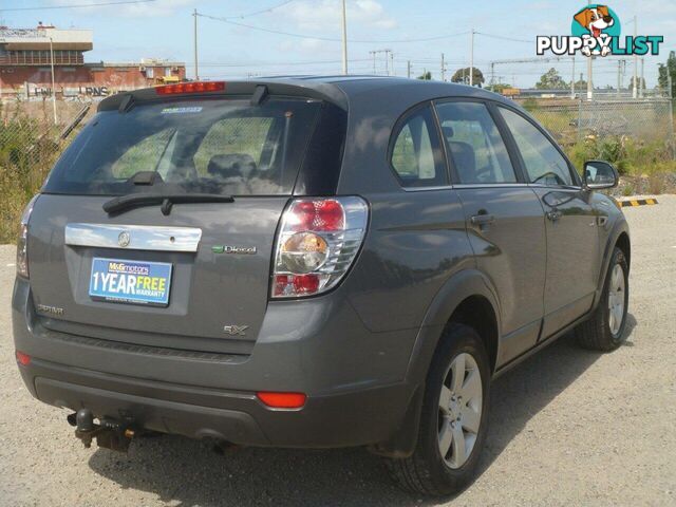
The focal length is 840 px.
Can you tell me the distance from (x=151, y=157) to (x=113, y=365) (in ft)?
2.97

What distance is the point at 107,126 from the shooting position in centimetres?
386

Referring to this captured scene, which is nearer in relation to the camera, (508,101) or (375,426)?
(375,426)

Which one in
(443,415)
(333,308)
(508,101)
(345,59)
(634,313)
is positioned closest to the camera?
(333,308)

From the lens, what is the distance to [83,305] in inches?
136

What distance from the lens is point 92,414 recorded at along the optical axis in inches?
137

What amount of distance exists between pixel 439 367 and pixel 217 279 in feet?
3.45

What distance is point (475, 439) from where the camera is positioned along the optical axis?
3998 millimetres

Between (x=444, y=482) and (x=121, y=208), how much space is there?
5.95 ft

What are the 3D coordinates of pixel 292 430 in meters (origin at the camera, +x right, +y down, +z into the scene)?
(-0.17, 0.66, 3.14)

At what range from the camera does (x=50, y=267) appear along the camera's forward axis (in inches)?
141

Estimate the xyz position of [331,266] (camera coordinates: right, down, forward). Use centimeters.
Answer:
(-3, 5, 310)

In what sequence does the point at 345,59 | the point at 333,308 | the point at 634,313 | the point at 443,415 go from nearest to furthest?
1. the point at 333,308
2. the point at 443,415
3. the point at 634,313
4. the point at 345,59

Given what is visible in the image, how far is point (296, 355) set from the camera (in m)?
3.04

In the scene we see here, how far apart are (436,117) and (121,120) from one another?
4.85ft

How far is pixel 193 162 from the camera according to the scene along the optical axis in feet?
11.3

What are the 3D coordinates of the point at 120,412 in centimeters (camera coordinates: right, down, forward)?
(-87, 64, 338)

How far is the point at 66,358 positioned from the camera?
3486 mm

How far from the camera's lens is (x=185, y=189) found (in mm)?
3322

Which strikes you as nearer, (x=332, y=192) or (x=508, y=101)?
(x=332, y=192)

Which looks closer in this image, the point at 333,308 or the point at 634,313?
the point at 333,308

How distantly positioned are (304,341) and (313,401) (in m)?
0.23

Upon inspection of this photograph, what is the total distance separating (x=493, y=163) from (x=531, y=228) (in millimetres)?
414
